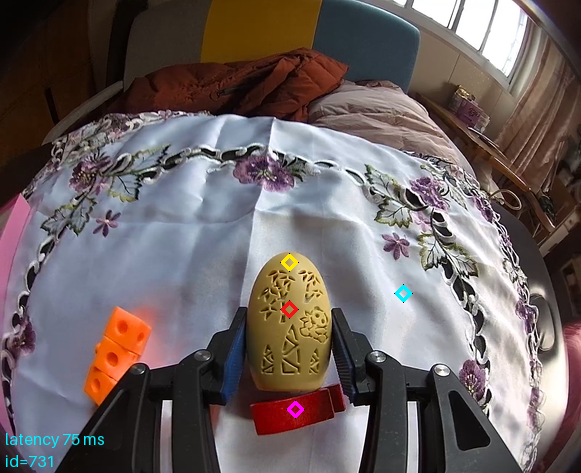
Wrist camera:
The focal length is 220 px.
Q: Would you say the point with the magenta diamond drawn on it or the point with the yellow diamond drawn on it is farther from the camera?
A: the point with the yellow diamond drawn on it
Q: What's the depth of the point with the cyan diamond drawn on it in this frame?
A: 15.8 centimeters
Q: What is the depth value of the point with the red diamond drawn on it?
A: 9.8 centimeters
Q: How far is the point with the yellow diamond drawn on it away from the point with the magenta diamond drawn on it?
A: 7.2 centimeters
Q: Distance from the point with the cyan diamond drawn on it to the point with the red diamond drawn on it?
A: 10.8 centimeters
